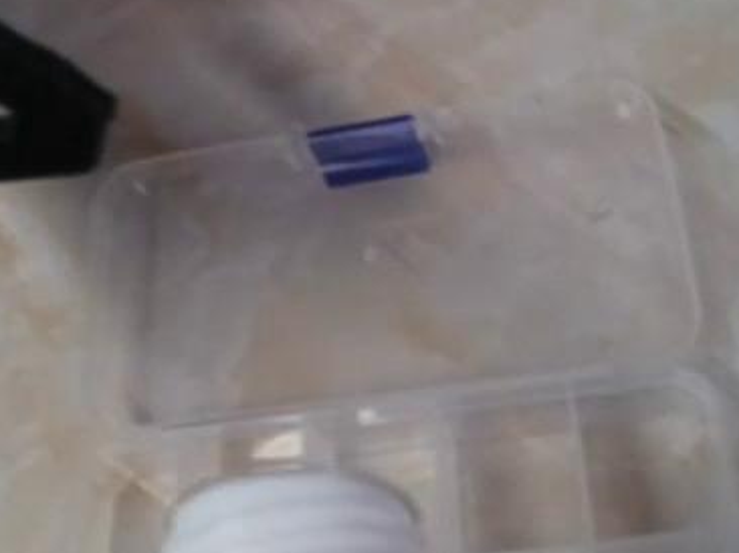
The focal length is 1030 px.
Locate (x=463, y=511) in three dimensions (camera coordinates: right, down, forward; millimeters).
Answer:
(18, 46, 198)

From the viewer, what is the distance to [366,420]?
8.39 inches

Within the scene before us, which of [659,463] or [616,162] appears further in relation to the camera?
[616,162]

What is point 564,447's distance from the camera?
0.200 meters

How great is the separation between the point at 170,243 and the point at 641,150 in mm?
115

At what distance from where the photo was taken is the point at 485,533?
0.194m

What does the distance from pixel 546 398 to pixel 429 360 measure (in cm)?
2.6

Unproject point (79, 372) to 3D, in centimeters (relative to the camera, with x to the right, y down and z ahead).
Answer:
(-6.8, 2.3, 23.7)

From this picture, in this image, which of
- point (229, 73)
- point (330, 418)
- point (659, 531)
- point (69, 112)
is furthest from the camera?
point (229, 73)

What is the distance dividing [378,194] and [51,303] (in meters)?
0.086

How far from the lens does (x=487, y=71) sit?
0.255 meters

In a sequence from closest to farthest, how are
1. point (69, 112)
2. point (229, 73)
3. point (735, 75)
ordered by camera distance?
point (69, 112), point (735, 75), point (229, 73)

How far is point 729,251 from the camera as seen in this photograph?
0.213 m

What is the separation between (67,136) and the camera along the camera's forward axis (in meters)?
0.168

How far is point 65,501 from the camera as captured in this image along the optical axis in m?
0.220

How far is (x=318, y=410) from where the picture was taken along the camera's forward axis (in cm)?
21.7

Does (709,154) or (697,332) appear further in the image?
(709,154)

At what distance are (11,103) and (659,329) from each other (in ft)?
0.436

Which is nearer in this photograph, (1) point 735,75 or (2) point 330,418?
(2) point 330,418

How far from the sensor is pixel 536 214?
230 millimetres

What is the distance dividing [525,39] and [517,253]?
0.064 meters

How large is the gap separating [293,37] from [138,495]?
132 millimetres

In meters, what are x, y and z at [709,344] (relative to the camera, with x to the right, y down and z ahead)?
(0.069, 0.014, 0.204)
